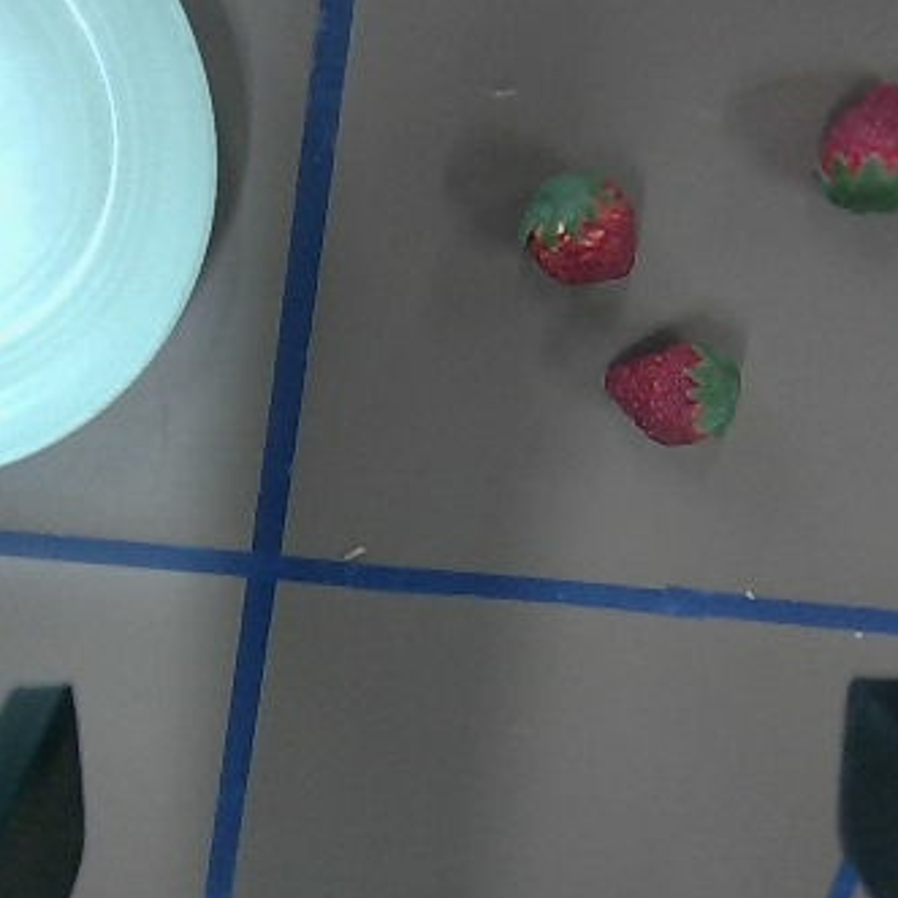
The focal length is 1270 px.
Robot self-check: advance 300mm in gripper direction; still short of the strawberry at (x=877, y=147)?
no

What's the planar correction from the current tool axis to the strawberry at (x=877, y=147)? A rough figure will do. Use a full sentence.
To line the gripper up with the strawberry at (x=877, y=147), it should move 126mm to the right and 67mm up.

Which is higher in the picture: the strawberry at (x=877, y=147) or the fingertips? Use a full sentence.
In the picture, the strawberry at (x=877, y=147) appears higher than the fingertips.

